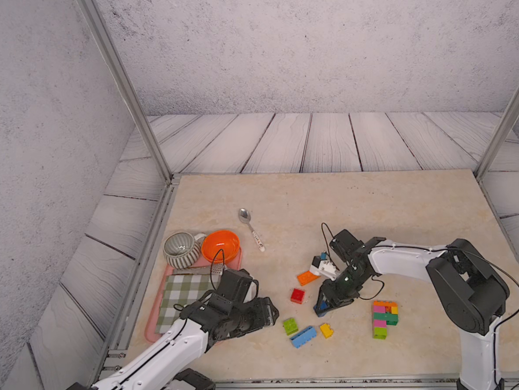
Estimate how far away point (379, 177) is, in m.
1.24
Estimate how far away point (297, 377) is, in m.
0.82
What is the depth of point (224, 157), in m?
1.21
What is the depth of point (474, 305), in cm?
51.5
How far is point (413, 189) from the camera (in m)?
1.19
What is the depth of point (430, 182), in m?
1.22
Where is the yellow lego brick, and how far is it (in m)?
(325, 330), 0.858 m
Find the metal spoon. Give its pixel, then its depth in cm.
(243, 213), 109.9 cm
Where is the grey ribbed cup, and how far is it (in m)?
(182, 250), 1.018 m
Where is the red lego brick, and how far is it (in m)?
(297, 295), 0.913 m
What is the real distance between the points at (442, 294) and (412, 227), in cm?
56.3
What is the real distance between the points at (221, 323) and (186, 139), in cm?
74.5
